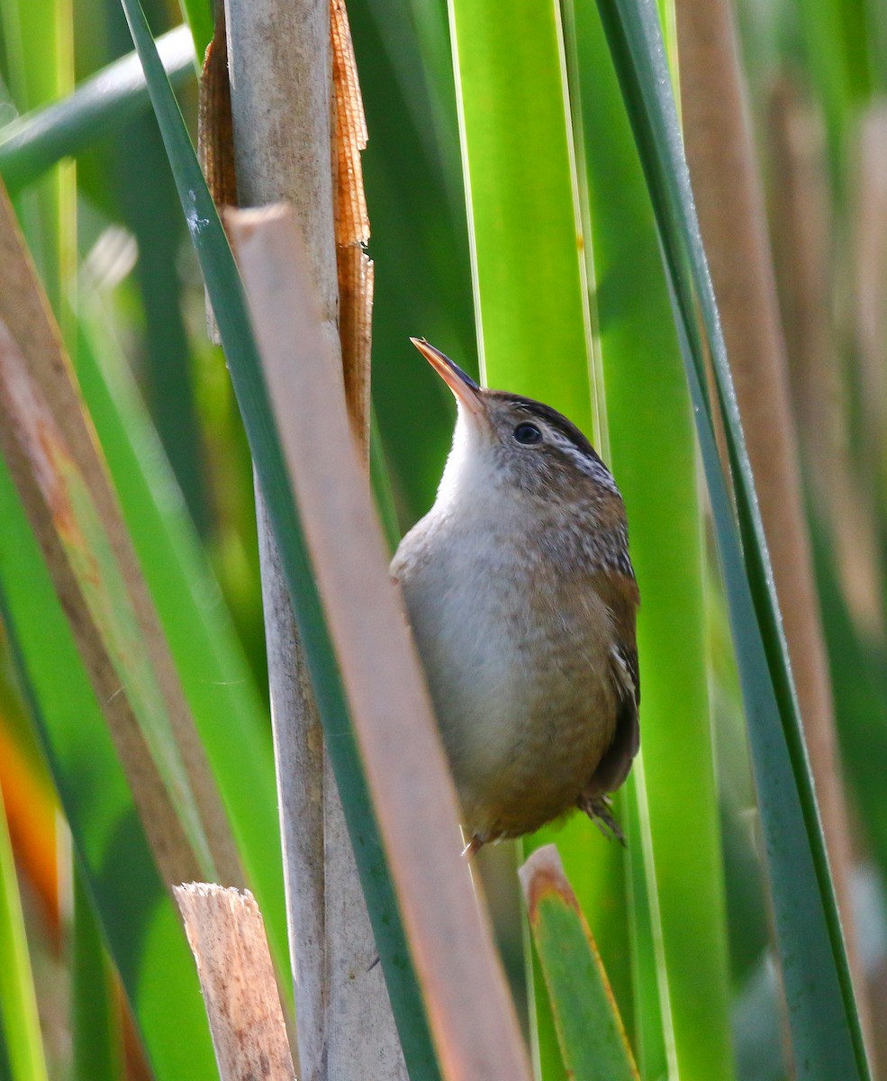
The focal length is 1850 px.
Q: Planning a pinch grasp: is the small brown bird narrower than the 0.018 m finger gap?
A: no
